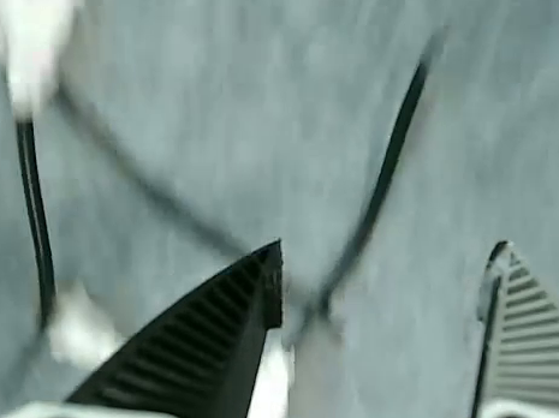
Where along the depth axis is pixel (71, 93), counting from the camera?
17.9 cm.
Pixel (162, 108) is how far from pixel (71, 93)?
3.0 cm.
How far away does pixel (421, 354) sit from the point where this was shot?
22.3 cm.
